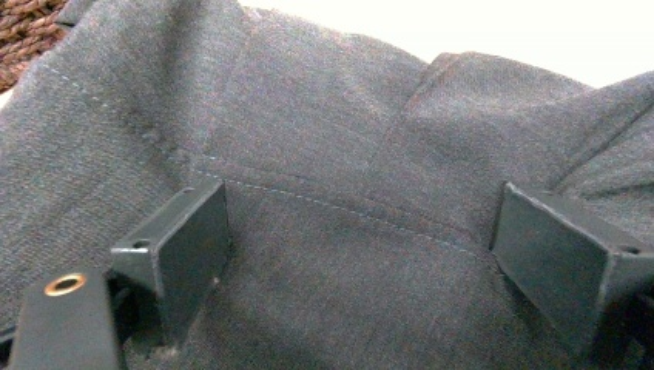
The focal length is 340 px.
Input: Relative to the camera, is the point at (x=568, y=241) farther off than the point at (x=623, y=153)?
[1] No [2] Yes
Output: 1
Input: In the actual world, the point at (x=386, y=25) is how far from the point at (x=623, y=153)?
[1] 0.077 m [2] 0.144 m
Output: 2
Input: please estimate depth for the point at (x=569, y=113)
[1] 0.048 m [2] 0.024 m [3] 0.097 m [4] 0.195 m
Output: 3
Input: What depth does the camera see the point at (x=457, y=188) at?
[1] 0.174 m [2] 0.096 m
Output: 2
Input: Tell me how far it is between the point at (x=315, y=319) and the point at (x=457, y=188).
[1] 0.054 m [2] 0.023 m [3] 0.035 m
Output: 1
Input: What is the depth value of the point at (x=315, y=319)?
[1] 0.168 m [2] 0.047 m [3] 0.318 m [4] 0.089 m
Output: 4
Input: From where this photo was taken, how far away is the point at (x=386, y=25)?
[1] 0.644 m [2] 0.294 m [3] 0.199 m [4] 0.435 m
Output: 3
